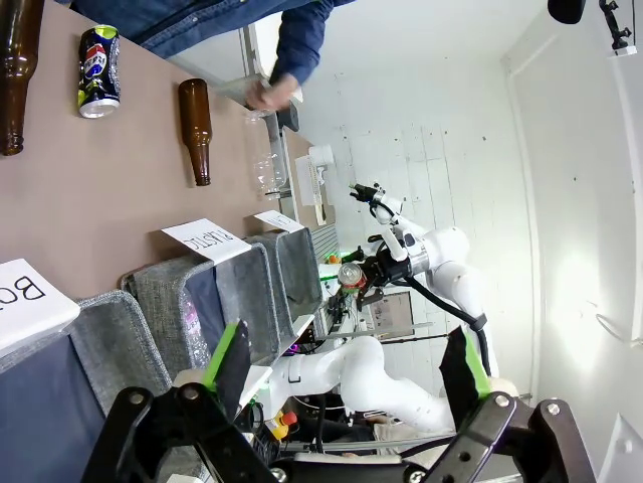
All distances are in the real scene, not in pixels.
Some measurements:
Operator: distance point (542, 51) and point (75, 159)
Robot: 310 cm.
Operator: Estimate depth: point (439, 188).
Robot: 338 cm.
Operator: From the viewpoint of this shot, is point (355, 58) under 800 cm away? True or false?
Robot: True.
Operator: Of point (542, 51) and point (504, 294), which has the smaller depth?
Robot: Point (542, 51).
